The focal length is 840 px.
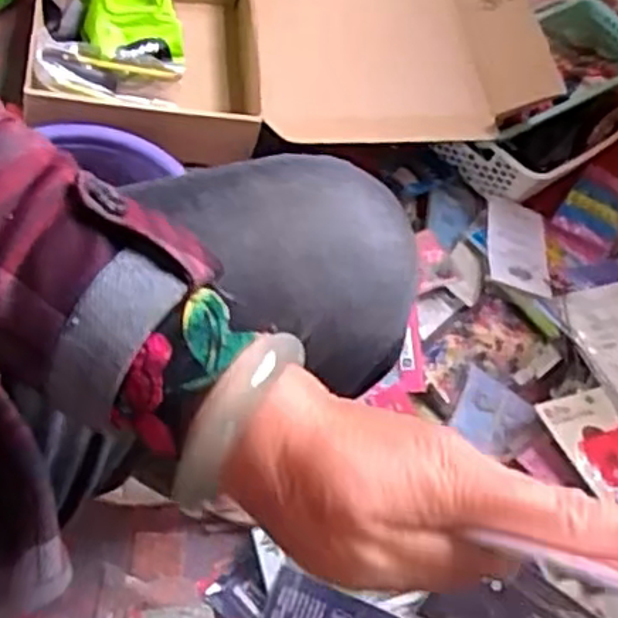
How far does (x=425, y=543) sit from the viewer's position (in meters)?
0.283

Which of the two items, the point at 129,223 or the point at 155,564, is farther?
the point at 155,564

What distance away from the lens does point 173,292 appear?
0.314m

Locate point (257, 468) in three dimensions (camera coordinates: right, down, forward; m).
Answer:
(-0.018, 0.052, 0.292)

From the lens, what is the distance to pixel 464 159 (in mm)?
1034

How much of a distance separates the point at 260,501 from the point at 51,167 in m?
0.157

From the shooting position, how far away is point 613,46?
110.4cm

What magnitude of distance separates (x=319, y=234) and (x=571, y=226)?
0.669 meters

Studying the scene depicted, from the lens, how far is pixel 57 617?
2.549 ft

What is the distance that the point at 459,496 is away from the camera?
0.283 meters

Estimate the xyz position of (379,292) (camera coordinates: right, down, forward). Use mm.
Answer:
(37, -10, 469)

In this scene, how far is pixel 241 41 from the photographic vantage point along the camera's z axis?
1211 mm

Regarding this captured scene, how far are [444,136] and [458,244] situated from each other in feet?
0.459

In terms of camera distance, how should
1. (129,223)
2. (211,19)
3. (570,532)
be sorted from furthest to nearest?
(211,19) → (129,223) → (570,532)

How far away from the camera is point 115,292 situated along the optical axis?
31.0 cm

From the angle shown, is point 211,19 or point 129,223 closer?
point 129,223

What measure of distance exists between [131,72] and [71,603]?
578 millimetres

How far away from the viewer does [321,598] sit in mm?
787

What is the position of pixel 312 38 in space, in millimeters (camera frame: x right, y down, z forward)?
(5, -371, 1128)

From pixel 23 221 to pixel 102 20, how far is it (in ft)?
2.515

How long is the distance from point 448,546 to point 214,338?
0.337 ft

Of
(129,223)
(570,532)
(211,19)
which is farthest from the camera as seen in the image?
(211,19)
